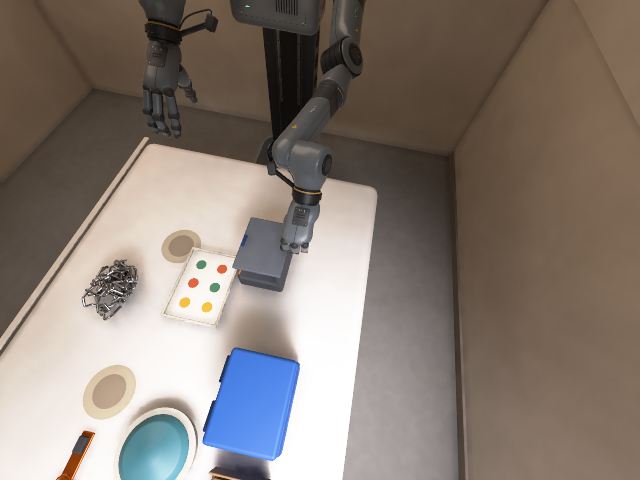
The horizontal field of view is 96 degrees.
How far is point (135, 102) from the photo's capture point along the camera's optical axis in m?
2.169

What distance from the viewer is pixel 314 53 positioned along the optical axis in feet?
3.816

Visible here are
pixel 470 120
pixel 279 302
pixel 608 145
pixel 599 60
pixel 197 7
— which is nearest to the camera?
pixel 279 302

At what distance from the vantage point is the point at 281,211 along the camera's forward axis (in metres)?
0.923

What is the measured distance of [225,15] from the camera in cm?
159.4

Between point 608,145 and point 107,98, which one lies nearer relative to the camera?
point 608,145

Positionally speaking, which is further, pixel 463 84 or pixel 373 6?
pixel 463 84

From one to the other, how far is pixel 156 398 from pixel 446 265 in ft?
4.987

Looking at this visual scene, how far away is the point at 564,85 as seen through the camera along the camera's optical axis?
1072mm

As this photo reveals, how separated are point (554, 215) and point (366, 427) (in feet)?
3.671

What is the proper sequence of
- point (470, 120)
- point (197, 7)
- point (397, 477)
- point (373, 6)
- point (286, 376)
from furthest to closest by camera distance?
point (470, 120) → point (197, 7) → point (373, 6) → point (397, 477) → point (286, 376)

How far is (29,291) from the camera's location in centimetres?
145.3

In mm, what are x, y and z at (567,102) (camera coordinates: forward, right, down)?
(1038, 887, -493)

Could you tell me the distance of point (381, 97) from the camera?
1.824m

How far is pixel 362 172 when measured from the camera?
1.983m

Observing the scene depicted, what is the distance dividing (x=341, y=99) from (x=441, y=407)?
136.5 centimetres

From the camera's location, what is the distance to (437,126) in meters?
1.921

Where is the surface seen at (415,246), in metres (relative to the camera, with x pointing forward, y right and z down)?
(1.728, 0.569, 0.039)

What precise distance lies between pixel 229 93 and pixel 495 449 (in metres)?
2.382

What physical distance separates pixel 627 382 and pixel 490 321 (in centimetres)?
56.3

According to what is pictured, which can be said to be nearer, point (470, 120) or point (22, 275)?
point (22, 275)

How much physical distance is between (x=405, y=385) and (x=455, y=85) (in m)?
1.650

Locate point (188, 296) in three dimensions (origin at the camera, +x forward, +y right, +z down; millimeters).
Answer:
(765, -347, 149)
